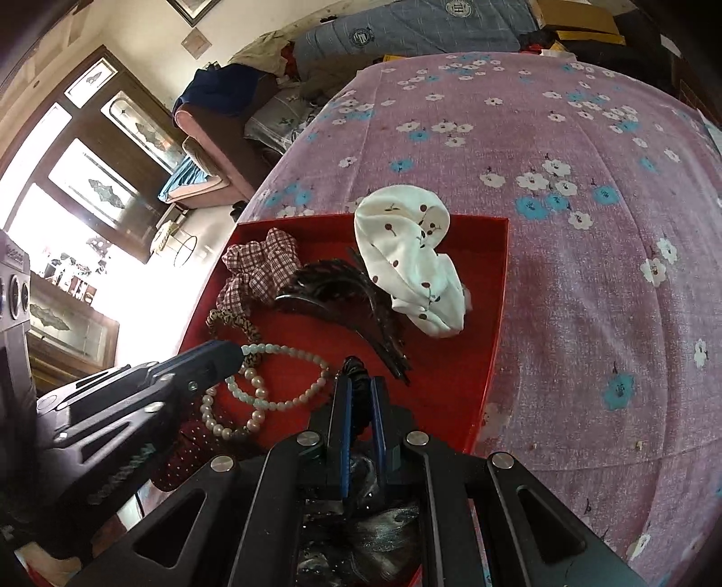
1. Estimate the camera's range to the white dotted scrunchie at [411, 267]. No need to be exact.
5 inches
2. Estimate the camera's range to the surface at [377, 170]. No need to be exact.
10 inches
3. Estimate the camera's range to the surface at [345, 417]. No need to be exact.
4 inches
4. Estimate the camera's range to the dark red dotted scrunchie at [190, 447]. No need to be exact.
6 inches
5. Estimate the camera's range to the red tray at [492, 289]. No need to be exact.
6 inches
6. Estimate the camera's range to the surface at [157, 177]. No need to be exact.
93 inches
